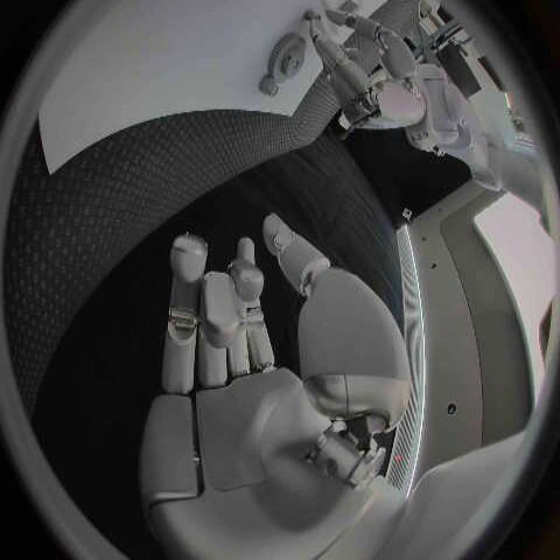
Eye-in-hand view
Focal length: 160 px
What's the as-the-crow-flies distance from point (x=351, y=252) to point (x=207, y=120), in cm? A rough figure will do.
approx. 124 cm

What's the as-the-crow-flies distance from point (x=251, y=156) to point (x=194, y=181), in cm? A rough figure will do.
approx. 15 cm

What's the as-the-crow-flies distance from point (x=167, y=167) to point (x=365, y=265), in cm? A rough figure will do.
approx. 142 cm

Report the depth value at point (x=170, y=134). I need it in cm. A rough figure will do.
approx. 10 cm

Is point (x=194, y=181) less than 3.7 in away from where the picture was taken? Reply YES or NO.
NO

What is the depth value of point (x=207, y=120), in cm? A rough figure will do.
approx. 13 cm

